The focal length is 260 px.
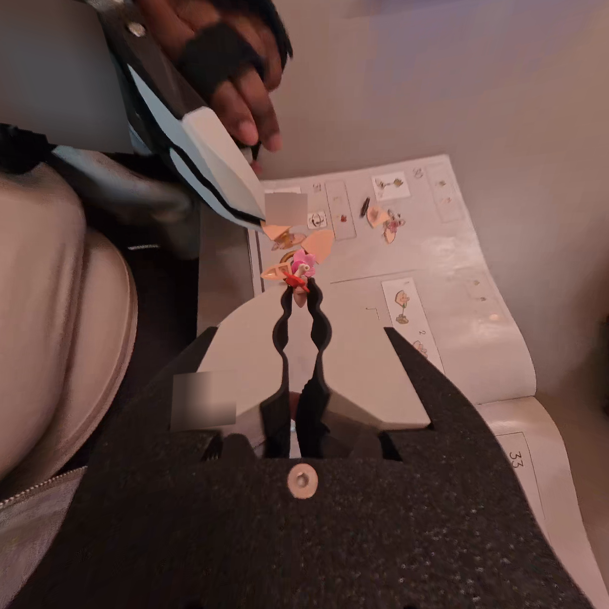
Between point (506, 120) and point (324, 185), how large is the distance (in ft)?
0.560

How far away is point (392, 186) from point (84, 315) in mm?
271

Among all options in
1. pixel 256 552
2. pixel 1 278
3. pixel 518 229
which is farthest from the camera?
pixel 518 229

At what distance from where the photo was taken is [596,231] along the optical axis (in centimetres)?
19.3

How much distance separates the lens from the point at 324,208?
214 mm

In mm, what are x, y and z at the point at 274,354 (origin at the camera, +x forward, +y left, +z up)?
(83, 10, -16)

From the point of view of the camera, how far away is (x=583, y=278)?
7.26 inches

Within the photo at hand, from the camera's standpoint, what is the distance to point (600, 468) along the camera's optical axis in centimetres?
15.5

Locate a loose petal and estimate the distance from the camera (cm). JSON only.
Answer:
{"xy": [319, 245], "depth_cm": 14.8}

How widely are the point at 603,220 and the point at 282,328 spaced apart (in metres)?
0.264

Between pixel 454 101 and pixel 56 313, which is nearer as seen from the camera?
pixel 56 313

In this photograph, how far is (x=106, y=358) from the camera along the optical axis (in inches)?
8.20

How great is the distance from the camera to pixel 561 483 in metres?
0.150

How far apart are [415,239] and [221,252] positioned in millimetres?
157

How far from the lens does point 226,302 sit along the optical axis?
0.655ft

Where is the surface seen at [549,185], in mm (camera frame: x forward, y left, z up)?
(205, -197, 95)

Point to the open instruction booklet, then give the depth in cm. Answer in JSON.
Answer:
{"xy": [461, 280], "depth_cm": 19.0}

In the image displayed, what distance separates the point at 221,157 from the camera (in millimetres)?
117

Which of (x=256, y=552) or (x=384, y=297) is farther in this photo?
(x=384, y=297)
